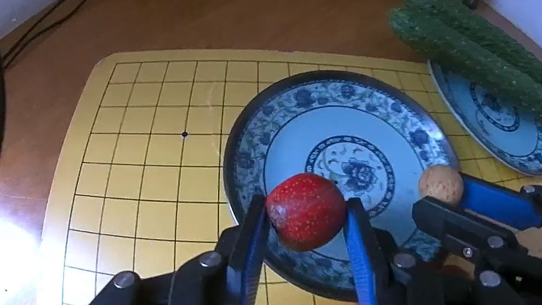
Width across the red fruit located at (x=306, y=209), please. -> 2.9 cm
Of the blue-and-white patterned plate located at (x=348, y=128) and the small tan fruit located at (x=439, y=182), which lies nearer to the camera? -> the small tan fruit
